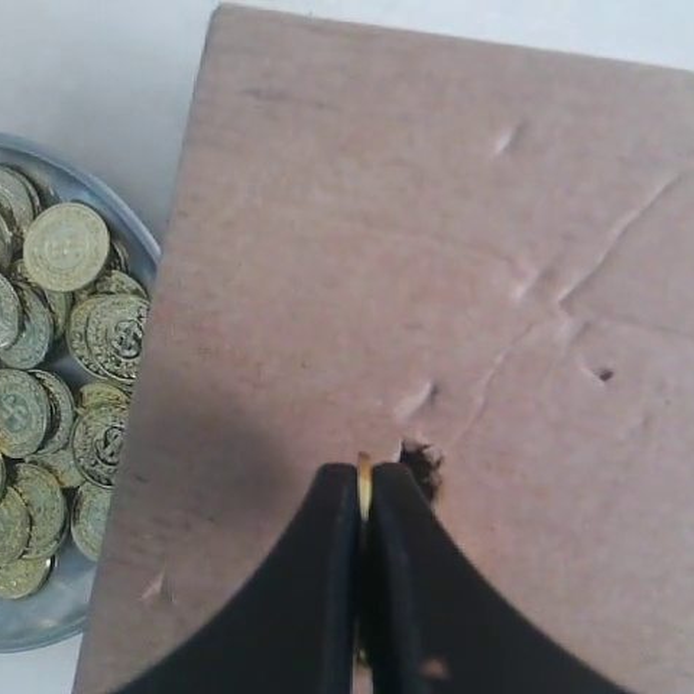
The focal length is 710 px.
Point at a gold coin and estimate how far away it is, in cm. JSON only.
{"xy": [67, 239], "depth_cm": 26.9}
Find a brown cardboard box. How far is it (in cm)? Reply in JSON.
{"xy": [537, 263], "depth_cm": 13.6}
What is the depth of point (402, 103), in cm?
14.1
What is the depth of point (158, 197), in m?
0.274
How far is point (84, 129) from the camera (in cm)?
28.0
